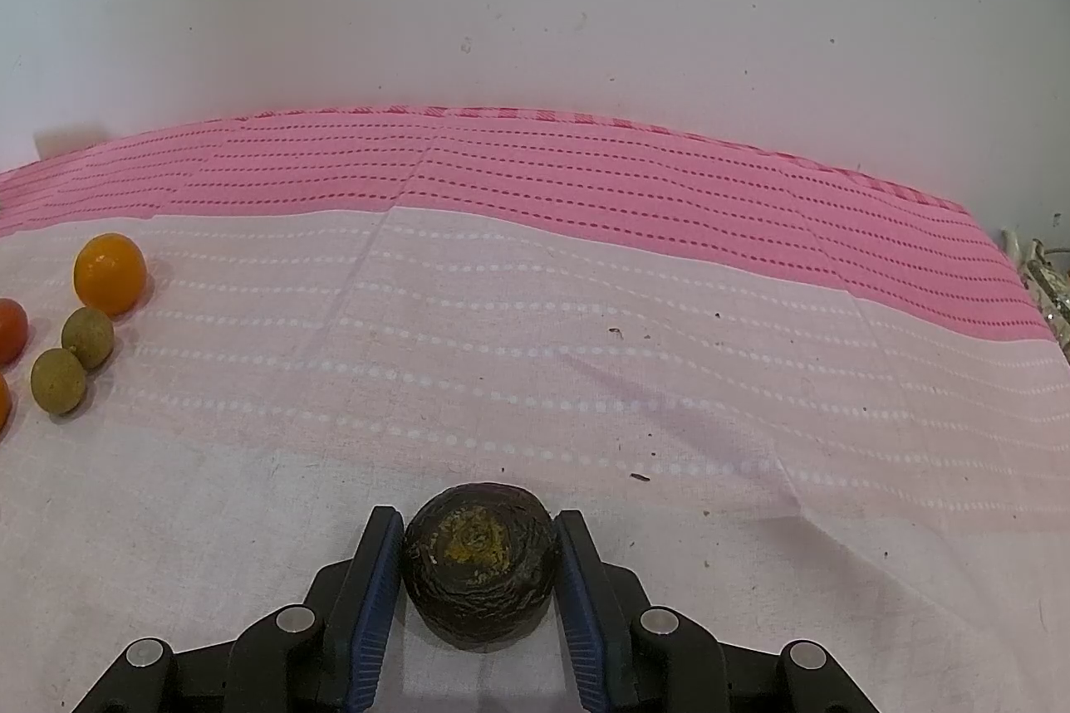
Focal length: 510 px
Question: How wide is the dark avocado where the fingers would close on it? Answer in a sentence.
Answer: It's about 3.4cm across.

Question: which one closer to camera, the brown-green fruit at (90, 336) or the dark avocado? Answer in a sentence.
Answer: The dark avocado is closest.

